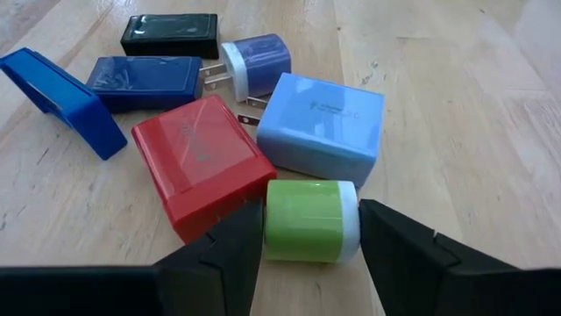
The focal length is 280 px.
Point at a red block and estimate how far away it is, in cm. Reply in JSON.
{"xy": [213, 171], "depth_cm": 11.3}
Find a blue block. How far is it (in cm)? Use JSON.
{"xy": [65, 99], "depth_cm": 12.4}
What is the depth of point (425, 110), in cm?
17.6
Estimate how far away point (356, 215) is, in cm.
9.8
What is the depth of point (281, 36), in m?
0.22
